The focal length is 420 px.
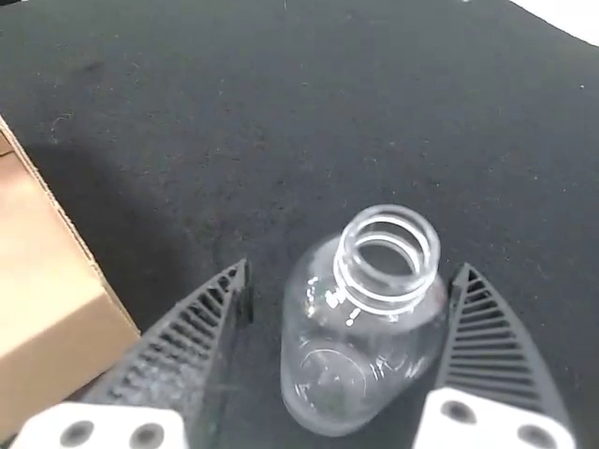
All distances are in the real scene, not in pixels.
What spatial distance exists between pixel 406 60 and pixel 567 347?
0.666 ft

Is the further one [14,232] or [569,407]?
[14,232]

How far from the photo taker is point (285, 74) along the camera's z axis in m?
0.284

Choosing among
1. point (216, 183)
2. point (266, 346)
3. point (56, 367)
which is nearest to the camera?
point (56, 367)

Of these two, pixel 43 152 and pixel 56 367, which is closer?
pixel 56 367

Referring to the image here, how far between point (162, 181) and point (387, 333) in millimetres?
162

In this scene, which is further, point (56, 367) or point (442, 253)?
point (442, 253)

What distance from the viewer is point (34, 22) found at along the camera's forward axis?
1.044 feet

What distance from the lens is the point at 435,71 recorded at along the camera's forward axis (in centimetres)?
28.7

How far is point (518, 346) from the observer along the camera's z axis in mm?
91

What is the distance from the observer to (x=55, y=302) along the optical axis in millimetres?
189

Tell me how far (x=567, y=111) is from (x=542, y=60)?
53 mm

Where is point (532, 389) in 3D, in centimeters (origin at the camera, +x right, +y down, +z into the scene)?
(4.6, 3.3, 8.2)

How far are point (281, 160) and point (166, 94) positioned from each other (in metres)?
0.094

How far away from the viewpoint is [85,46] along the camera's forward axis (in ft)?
0.990

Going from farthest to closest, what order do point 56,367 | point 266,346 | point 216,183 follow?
1. point 216,183
2. point 266,346
3. point 56,367

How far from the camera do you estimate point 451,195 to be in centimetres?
22.6

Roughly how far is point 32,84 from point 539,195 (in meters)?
0.315

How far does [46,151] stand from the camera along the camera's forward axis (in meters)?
0.245

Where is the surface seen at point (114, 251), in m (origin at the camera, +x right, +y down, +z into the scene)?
(-0.087, 0.016, 0.207)

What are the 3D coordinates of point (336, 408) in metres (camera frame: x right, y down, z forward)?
(0.014, 0.062, 0.139)

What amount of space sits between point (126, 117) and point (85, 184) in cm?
5.4

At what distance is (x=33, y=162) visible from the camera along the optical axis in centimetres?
24.0
